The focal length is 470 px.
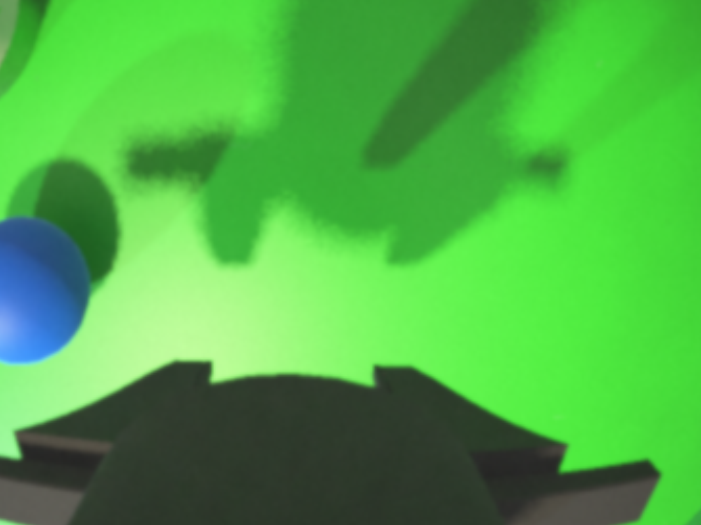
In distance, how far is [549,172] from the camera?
0.146 m

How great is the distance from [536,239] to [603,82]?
6.2cm

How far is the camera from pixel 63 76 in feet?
0.378

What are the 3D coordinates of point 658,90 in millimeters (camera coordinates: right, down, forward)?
(117, -66, 144)

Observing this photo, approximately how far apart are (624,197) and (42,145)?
19.8 cm

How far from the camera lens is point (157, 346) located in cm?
14.3

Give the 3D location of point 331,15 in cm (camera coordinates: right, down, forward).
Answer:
(-0.4, -7.2, 12.4)

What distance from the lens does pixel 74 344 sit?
0.452 ft

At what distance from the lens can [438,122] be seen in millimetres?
137

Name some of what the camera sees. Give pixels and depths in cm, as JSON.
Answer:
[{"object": "ball", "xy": [19, 289], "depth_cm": 9.3}]

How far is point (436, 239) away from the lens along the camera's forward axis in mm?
147

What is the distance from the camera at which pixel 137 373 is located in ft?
0.472

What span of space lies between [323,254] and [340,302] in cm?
1.7

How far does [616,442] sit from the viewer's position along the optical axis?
18.7cm
